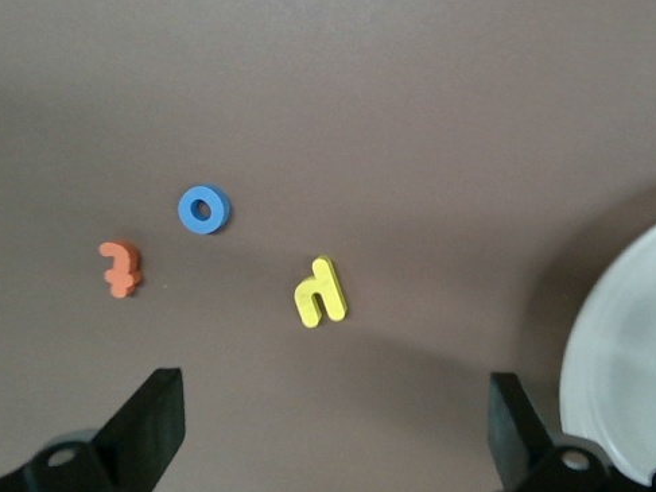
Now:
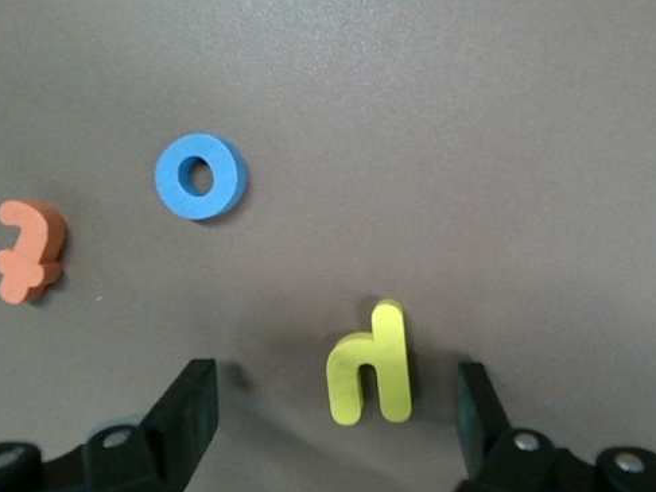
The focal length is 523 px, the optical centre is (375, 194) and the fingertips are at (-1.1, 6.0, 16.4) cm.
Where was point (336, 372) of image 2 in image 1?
[300, 300]
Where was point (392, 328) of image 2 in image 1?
[325, 271]
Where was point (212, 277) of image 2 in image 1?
[223, 262]
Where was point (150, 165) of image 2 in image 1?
[174, 208]
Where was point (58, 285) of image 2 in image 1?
[141, 283]
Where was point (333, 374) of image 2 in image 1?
[299, 301]
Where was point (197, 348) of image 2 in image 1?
[224, 303]
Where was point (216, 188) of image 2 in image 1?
[213, 214]
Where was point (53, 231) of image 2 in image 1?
[131, 255]
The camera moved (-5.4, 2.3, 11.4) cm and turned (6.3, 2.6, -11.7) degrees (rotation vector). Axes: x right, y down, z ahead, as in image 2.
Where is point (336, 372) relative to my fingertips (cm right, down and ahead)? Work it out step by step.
Same point in image 1: (300, 300)
Lens distortion: small
Without the rotation = (300, 300) rotated by (-6.3, -2.6, 11.7) degrees = (247, 342)
Parallax in x = 247 − 336 = -89 px
Pixels from centre = 247 − 375 = -128 px
Depth = (focal length × move right − pixels from centre × move ahead) ÷ parallax = (523 × (-5.4) − (-128) × 11.4) ÷ (-89) = (-2824.2 − (-1459.2)) ÷ (-89) = -1365 ÷ (-89) = 15.3 cm
Right of the camera = (x − centre x) × depth ÷ focal length = (336 − 375) × 15.3 ÷ 523 = -1.1 cm
Down from the camera = (y − centre y) × depth ÷ focal length = (372 − 194) × 15.3 ÷ 523 = 5.2 cm
From the fingertips = (right, down, depth) − fingertips = (-1.1, 5.2, 15.3) − (-1.1, 6.0, 16.4) = (0.0, -0.8, -1.1) cm
Between the fingers? yes
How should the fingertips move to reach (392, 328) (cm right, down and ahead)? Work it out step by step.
Same point in image 1: (325, 271)
Lens distortion: small
Without the rotation = (325, 271) rotated by (-6.3, -2.6, 11.7) degrees = (279, 317)
Parallax in x = 279 − 392 = -113 px
Pixels from centre = 279 − 375 = -96 px
Depth = (focal length × move right − pixels from centre × move ahead) ÷ parallax = (523 × (-5.4) − (-96) × 11.4) ÷ (-113) = (-2824.2 − (-1094.4)) ÷ (-113) = -1729.8 ÷ (-113) = 15.3 cm
Right of the camera = (x − centre x) × depth ÷ focal length = (392 − 375) × 15.3 ÷ 523 = 0.5 cm
Down from the camera = (y − centre y) × depth ÷ focal length = (328 − 194) × 15.3 ÷ 523 = 3.9 cm
From the fingertips = (right, down, depth) − fingertips = (0.5, 3.9, 15.3) − (-1.1, 6.0, 16.4) = (1.6, -2.1, -1.1) cm
Between the fingers? no
